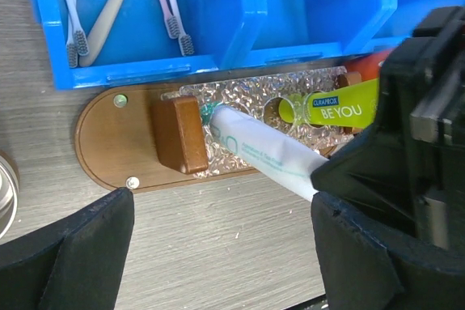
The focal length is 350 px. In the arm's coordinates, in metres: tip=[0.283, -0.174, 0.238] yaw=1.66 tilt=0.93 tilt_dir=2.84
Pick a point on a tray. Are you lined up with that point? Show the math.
Tray: pixel (115, 140)
Where the gripper would land if lowered vertically: (128, 165)
Error right in the picture: about -0.012 m
Error up in the picture: about 0.023 m
Picture right, in the arm's axes = (cos(yaw), sin(yaw)) = (cos(1.66), sin(1.66)) = (-0.089, 0.996)
Picture up, in the arm's axes = (-sin(yaw), cos(yaw)) = (-0.996, -0.089)
Move = error right * picture right + error up * picture up = -0.012 * (-0.089, 0.996) + 0.023 * (-0.996, -0.089) = (-0.022, -0.014) m
Goal = tip + move = (0.283, -0.174) + (-0.022, -0.014) = (0.261, -0.188) m
Distance to move = sqrt((-0.022)^2 + (-0.014)^2) = 0.026 m
Lined up (within 0.02 m)? 0.026 >= 0.02, so no
